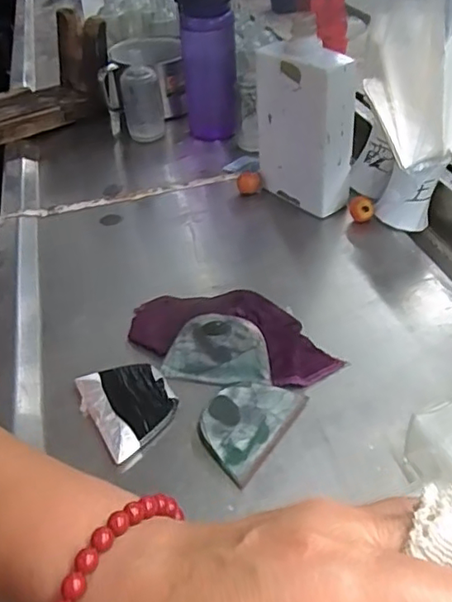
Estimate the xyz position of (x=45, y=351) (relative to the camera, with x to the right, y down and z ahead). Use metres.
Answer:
(-0.155, 0.042, 0.503)

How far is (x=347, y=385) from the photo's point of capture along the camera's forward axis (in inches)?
18.03

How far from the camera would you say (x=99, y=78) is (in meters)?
0.802

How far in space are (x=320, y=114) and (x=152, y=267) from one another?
23.0cm

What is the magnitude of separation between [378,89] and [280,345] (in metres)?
0.211

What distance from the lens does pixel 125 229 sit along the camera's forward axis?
0.633 meters

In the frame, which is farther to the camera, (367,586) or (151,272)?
(151,272)

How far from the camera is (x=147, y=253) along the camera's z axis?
0.593 meters

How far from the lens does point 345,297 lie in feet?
1.736

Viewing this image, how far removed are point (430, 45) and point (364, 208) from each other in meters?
0.249

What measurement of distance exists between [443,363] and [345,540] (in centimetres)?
33.7

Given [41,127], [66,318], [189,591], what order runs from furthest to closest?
[41,127], [66,318], [189,591]

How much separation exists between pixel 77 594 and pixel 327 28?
1.902 feet

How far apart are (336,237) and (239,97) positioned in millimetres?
264

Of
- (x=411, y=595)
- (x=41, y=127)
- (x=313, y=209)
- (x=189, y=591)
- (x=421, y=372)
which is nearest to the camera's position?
(x=411, y=595)

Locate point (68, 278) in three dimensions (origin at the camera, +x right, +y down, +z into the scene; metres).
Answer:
(-0.158, -0.024, 0.573)

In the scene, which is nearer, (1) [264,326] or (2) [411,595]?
(2) [411,595]

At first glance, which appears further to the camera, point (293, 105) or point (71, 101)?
point (71, 101)

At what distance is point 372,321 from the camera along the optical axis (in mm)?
500

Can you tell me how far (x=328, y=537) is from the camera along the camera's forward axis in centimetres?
17.2

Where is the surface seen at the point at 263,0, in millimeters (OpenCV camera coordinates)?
(89, -724, 1277)

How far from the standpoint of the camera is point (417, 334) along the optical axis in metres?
0.488

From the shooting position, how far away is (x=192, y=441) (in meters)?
0.426
